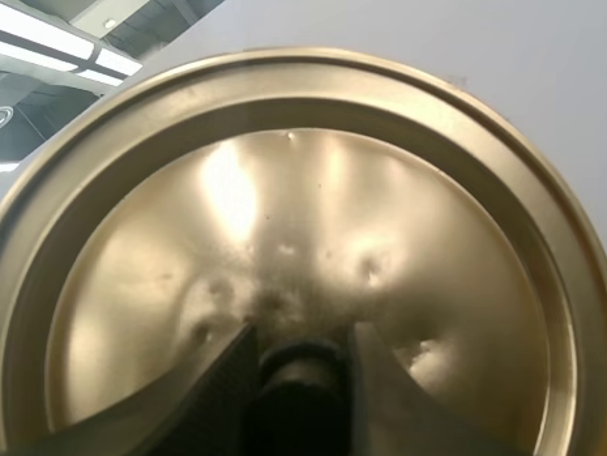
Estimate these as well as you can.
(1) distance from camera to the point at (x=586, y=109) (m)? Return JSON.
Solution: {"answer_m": 0.321}
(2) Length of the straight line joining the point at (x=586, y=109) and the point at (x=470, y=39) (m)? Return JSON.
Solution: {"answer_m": 0.091}
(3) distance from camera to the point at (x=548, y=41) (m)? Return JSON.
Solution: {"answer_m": 0.323}
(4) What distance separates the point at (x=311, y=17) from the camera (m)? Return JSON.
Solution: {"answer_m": 0.330}
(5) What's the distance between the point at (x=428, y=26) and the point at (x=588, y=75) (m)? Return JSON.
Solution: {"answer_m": 0.112}
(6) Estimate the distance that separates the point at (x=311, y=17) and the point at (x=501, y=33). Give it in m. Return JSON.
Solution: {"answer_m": 0.128}
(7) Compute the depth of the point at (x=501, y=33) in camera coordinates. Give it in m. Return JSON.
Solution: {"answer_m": 0.327}
